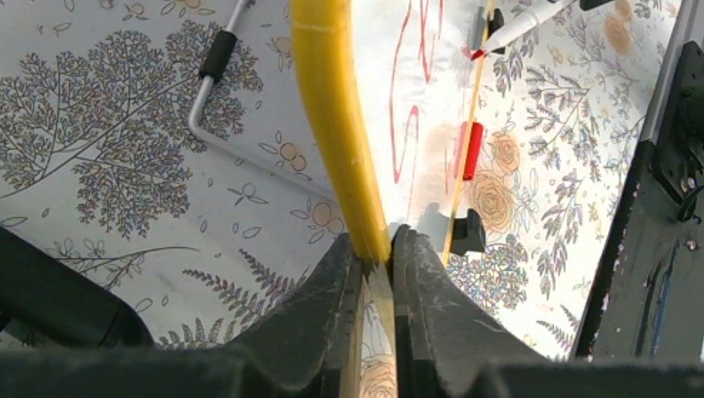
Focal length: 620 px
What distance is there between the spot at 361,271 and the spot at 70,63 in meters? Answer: 0.210
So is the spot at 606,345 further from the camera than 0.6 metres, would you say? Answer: No
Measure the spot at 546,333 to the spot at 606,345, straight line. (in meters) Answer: 0.062
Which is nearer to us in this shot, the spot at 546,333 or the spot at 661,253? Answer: spot at 546,333
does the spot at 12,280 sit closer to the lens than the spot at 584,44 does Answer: Yes
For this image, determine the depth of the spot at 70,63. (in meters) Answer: 0.271
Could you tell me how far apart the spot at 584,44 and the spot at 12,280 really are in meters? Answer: 0.454
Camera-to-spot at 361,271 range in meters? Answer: 0.117
